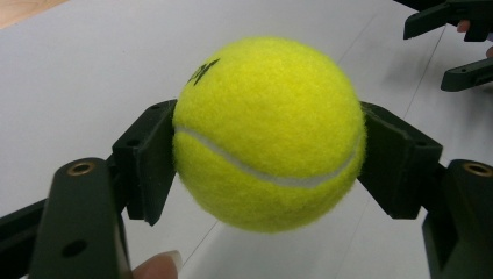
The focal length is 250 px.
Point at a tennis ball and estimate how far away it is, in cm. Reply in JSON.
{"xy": [269, 138], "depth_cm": 7.3}
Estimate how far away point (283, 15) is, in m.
0.339
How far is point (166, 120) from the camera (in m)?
0.094
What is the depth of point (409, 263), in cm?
19.4
